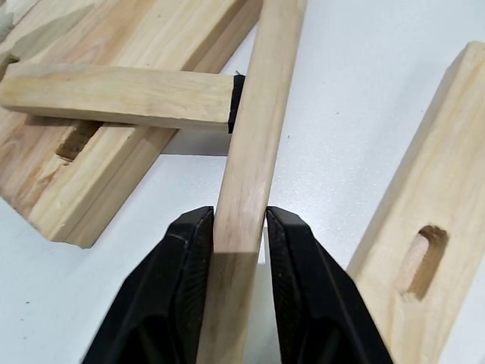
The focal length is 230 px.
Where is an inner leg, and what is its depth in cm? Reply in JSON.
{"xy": [258, 114], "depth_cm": 10.2}
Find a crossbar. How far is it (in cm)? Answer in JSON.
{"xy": [114, 94], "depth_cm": 11.3}
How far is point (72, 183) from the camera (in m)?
0.112
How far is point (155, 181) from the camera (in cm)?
13.6
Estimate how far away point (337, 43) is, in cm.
14.5
